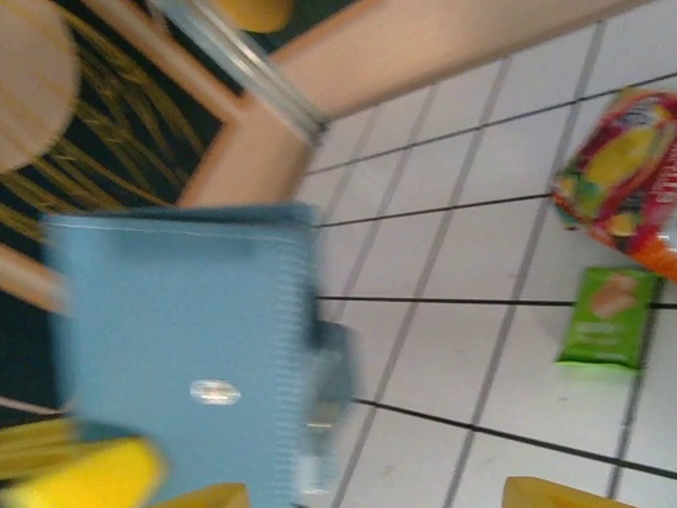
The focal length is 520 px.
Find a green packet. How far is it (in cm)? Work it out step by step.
Position in the image: (605, 330)
Opposite edges: (574, 311), (644, 325)
Apparent size = √((644 − 574)² + (325 − 311)²) = 71 px
Physical size ≈ 4.3 cm
Depth = focal length × physical size / apparent size = 520 × 4.3 / 71 = 31.5 cm
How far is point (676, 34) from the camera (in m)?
0.408
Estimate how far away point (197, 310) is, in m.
0.151
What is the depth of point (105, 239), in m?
0.146
